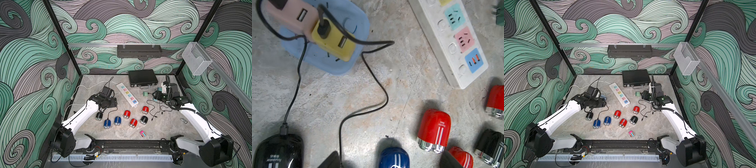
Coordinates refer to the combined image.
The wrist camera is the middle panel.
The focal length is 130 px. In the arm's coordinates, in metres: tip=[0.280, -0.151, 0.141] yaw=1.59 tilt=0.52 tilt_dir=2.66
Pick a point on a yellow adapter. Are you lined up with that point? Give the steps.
Yellow adapter: pixel (335, 44)
Where the gripper would land: (369, 114)
Gap right in the image ≈ -0.042 m
Gap up in the image ≈ 0.087 m
Image right, in the arm's axes = (cos(yaw), sin(yaw)) = (cos(1.59), sin(1.59)) = (-0.019, 1.000)
Image up, in the arm's axes = (-sin(yaw), cos(yaw)) = (-1.000, -0.019)
Move = gap right × image right + gap up × image up = -0.042 × (-0.019, 1.000) + 0.087 × (-1.000, -0.019) = (-0.086, -0.044) m
New position = tip + move = (0.280, -0.151) + (-0.086, -0.044) = (0.194, -0.195) m
Length of the move = √((-0.086)² + (-0.044)²) = 0.097 m
Lined up (within 0.02 m)? 0.097 ≥ 0.02, so no
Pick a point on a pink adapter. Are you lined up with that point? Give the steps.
Pink adapter: pixel (291, 11)
Where the gripper would land: (369, 114)
Gap right in the image ≈ -0.082 m
Gap up in the image ≈ 0.114 m
Image right, in the arm's axes = (cos(yaw), sin(yaw)) = (cos(1.59), sin(1.59)) = (-0.019, 1.000)
Image up, in the arm's axes = (-sin(yaw), cos(yaw)) = (-1.000, -0.019)
Move = gap right × image right + gap up × image up = -0.082 × (-0.019, 1.000) + 0.114 × (-1.000, -0.019) = (-0.112, -0.084) m
New position = tip + move = (0.280, -0.151) + (-0.112, -0.084) = (0.168, -0.235) m
Length of the move = √((-0.112)² + (-0.084)²) = 0.140 m
Lined up (within 0.02 m)? 0.140 ≥ 0.02, so no
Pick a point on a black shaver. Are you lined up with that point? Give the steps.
Black shaver: pixel (276, 164)
Where the gripper would land: (369, 114)
Gap right in the image ≈ -0.121 m
Gap up in the image ≈ -0.046 m
Image right, in the arm's axes = (cos(yaw), sin(yaw)) = (cos(1.59), sin(1.59)) = (-0.019, 1.000)
Image up, in the arm's axes = (-sin(yaw), cos(yaw)) = (-1.000, -0.019)
Move = gap right × image right + gap up × image up = -0.121 × (-0.019, 1.000) + (-0.046) × (-1.000, -0.019) = (0.048, -0.120) m
New position = tip + move = (0.280, -0.151) + (0.048, -0.120) = (0.328, -0.271) m
Length of the move = √(0.048² + (-0.120)²) = 0.129 m
Lined up (within 0.02 m)? 0.129 ≥ 0.02, so no
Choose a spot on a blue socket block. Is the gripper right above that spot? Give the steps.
Blue socket block: pixel (347, 11)
Where the gripper would land: (369, 114)
Gap right in the image ≈ -0.033 m
Gap up in the image ≈ 0.143 m
Image right, in the arm's axes = (cos(yaw), sin(yaw)) = (cos(1.59), sin(1.59)) = (-0.019, 1.000)
Image up, in the arm's axes = (-sin(yaw), cos(yaw)) = (-1.000, -0.019)
Move = gap right × image right + gap up × image up = -0.033 × (-0.019, 1.000) + 0.143 × (-1.000, -0.019) = (-0.142, -0.036) m
New position = tip + move = (0.280, -0.151) + (-0.142, -0.036) = (0.138, -0.187) m
Length of the move = √((-0.142)² + (-0.036)²) = 0.146 m
Lined up (within 0.02 m)? 0.146 ≥ 0.02, so no
